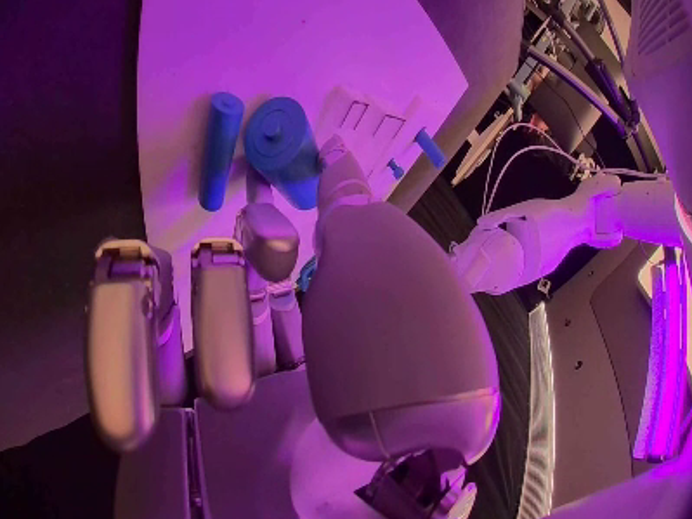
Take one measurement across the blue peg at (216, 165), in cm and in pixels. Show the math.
True span ~ 5.0 cm
Opposite edges: (209, 211), (229, 94)
Span in the image = sqrt((229 - 209)**2 + (211 - 94)**2) = 119 px
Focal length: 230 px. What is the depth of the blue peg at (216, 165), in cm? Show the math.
Depth = focal length * true span / span in the image = 230 * 5.0 / 119 = 9.7 cm
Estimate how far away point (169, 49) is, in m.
0.064
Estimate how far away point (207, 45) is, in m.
0.073
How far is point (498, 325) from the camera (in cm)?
155.8
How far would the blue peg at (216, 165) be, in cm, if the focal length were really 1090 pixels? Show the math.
Depth = focal length * true span / span in the image = 1090 * 5.0 / 119 = 45.8 cm
